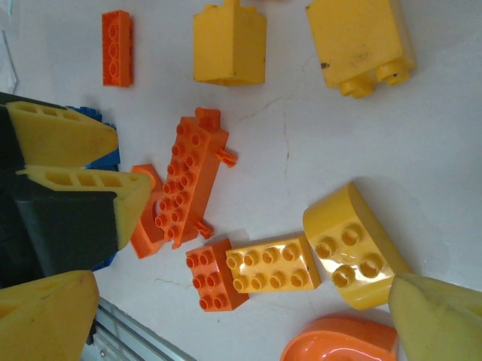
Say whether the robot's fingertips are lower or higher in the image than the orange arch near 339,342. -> Higher.
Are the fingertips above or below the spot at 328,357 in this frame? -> Above.
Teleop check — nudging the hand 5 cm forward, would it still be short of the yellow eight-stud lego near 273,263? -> Yes.
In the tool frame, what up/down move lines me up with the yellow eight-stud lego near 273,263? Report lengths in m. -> Down: 0.060 m.
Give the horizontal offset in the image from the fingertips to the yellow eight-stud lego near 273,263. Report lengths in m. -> Right: 0.019 m.
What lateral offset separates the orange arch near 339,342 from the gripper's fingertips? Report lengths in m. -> Right: 0.053 m.
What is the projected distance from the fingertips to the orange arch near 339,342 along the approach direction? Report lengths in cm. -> 3.6 cm.
